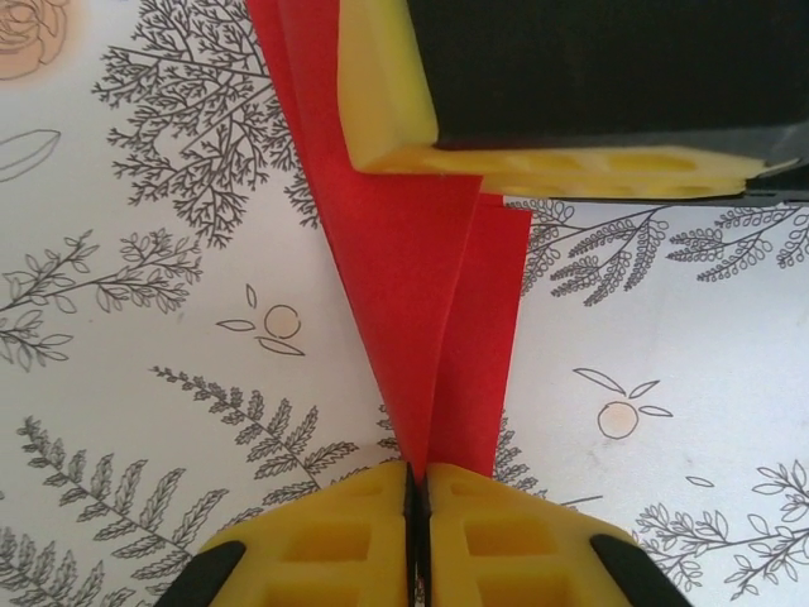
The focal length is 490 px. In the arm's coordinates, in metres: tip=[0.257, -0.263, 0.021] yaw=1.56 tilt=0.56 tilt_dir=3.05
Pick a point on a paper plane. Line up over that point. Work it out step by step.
Paper plane: at (431, 290)
Spot straight below the gripper: (416, 474)
Gap right in the picture ≈ 0.004 m
Gap up in the picture ≈ 0.038 m
Picture right, in the arm's axes = (cos(yaw), sin(yaw)) = (cos(1.56), sin(1.56)) = (0.011, 1.000)
Picture up, in the arm's axes = (-sin(yaw), cos(yaw)) = (-1.000, 0.011)
Move = gap right × picture right + gap up × picture up = 0.004 × (0.011, 1.000) + 0.038 × (-1.000, 0.011) = (-0.038, 0.004) m
New position = tip + move = (0.257, -0.263) + (-0.038, 0.004) = (0.219, -0.259) m
Distance to move = √((-0.038)² + 0.004²) = 0.038 m
Lined up before moving (within 0.02 m)? 0.038 ≥ 0.02, so no
